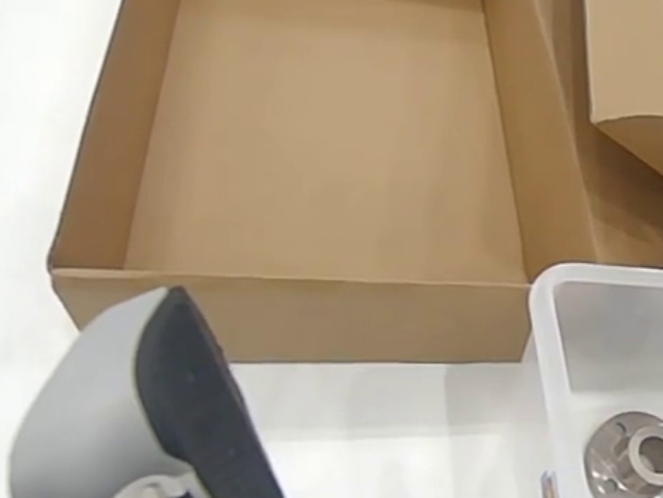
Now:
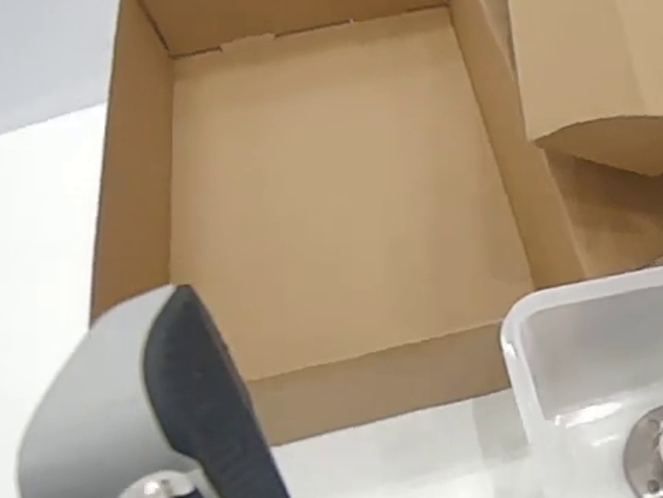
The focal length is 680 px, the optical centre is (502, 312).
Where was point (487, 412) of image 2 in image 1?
[459, 379]
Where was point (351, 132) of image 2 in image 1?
[367, 78]
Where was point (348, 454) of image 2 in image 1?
[309, 391]
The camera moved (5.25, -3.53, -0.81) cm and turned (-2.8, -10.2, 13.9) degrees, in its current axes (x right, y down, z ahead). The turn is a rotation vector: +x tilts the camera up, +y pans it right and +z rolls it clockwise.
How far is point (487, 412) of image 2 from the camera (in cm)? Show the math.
In image 1: (459, 379)
Lens distortion: small
With the camera's turn undone = (459, 379) rotated by (2.8, 10.2, -13.9) degrees = (593, 340)
Disparity in x = 593 - 487 = 106 px
Pixels from centre = 593 - 502 = 91 px
Depth = (focal length * move right - pixels from centre * move ahead) / disparity = (680 * 5.25 - 91 * (-0.81)) / 106 = (3570 - (-73.71)) / 106 = 3643.71 / 106 = 34.4 cm
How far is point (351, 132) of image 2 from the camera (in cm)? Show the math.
In image 1: (367, 78)
Lens distortion: small
With the camera's turn undone = (367, 78) rotated by (2.8, 10.2, -13.9) degrees = (432, 72)
Disparity in x = 432 - 351 = 81 px
Pixels from centre = 432 - 502 = -70 px
Depth = (focal length * move right - pixels from centre * move ahead) / disparity = (680 * 5.25 - (-70) * (-0.81)) / 81 = (3570 - 56.7) / 81 = 3513.3 / 81 = 43.4 cm
